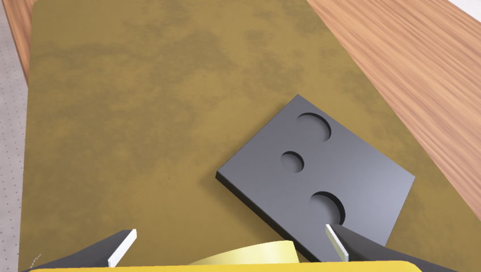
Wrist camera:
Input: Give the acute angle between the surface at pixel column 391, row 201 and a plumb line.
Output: 90°.
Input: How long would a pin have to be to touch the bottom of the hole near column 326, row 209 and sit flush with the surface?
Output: 0.8 cm.
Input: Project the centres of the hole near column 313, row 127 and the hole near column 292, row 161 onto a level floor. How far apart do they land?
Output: 4.4 cm.
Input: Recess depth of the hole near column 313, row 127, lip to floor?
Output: 0.4 cm.
